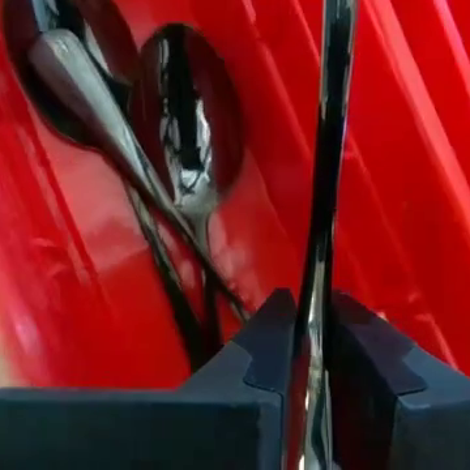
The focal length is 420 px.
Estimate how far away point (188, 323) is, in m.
0.160
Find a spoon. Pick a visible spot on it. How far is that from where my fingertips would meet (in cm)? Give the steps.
Where the fingertips would meet: pixel (299, 313), depth ≈ 11.0 cm
Spoon: pixel (184, 99), depth ≈ 14.5 cm
Ahead = object depth − fingertip depth = 14.5 − 11.0 = 3.5 cm
Right of the fingertips ≈ -3.6 cm
Down from the fingertips ≈ -6.7 cm
Total distance = √(ahead² + right² + down²) = √(3.5² + (-3.6)² + (-6.7)²) = 8.4 cm
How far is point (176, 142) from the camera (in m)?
0.147
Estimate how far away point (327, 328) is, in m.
0.086
